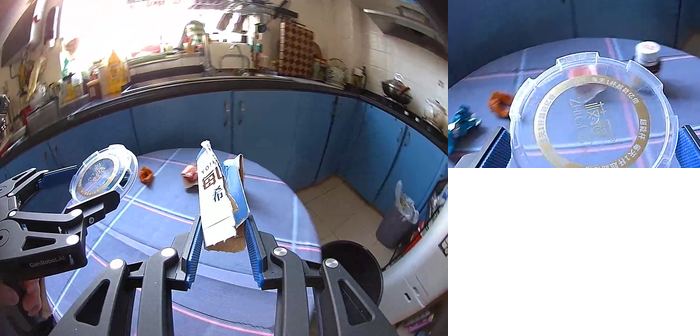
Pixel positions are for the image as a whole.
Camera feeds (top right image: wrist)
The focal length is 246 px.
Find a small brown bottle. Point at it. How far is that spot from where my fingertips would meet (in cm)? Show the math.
Where the fingertips would meet: pixel (592, 133), depth ≈ 13.1 cm
Small brown bottle: pixel (647, 57), depth ≈ 32.2 cm
Ahead = object depth − fingertip depth = 32.2 − 13.1 = 19.1 cm
Right of the fingertips ≈ 7.4 cm
Down from the fingertips ≈ -5.2 cm
Total distance = √(ahead² + right² + down²) = √(19.1² + 7.4² + (-5.2)²) = 21.1 cm
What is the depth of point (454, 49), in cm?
46.9
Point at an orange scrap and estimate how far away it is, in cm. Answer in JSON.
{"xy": [499, 102], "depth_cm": 34.0}
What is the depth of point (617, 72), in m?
0.134
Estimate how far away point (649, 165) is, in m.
0.101
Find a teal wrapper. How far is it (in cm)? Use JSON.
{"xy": [457, 128], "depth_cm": 28.8}
